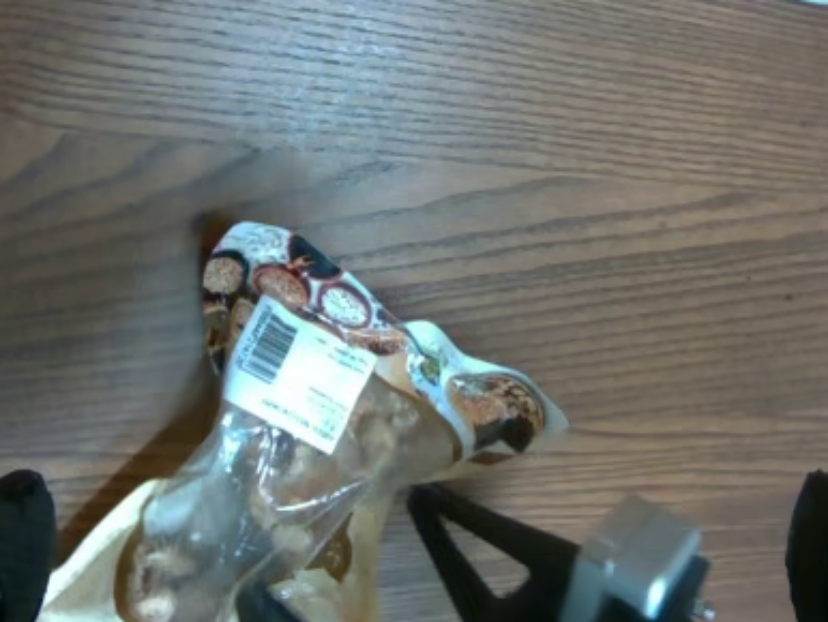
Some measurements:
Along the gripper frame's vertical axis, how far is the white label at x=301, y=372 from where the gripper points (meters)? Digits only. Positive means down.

0.066

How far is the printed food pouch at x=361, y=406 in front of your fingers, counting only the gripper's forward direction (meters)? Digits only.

0.132

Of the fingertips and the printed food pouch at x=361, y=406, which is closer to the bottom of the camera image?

The fingertips.

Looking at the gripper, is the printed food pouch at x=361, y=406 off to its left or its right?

left

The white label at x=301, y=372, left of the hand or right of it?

left

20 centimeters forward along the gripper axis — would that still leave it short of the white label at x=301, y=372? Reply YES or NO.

NO.

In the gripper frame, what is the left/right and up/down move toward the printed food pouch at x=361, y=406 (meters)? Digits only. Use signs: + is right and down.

-0.018, 0.083

